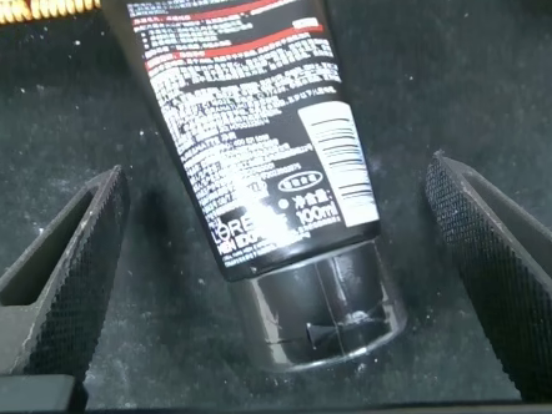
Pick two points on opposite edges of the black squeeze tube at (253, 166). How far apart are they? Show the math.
Actual span ≈ 5.4 cm
Endpoints: (183, 184), (359, 140)
Span in the image = √((359 − 183)² + (184 − 140)²) = 181 px
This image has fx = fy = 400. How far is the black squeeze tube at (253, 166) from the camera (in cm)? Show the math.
Depth = focal length × actual span ÷ span in the image = 400 × 5.4 ÷ 181 = 11.9 cm
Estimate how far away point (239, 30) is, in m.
0.128
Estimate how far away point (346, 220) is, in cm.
10.6
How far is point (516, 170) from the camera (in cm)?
15.6
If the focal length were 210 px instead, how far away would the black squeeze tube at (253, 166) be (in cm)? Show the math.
Depth = focal length × actual span ÷ span in the image = 210 × 5.4 ÷ 181 = 6.3 cm
